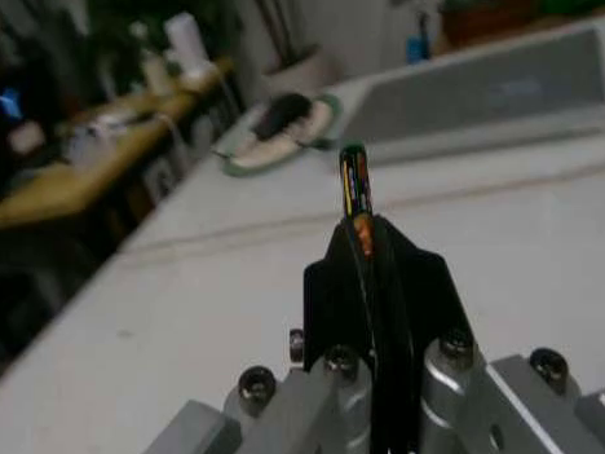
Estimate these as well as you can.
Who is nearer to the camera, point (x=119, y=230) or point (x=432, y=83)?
point (x=432, y=83)
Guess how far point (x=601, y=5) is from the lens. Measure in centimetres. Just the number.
150.0
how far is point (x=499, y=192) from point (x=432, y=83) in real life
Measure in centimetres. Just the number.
22.2
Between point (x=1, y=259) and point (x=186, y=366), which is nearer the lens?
point (x=186, y=366)
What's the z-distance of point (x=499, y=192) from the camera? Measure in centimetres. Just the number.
37.6
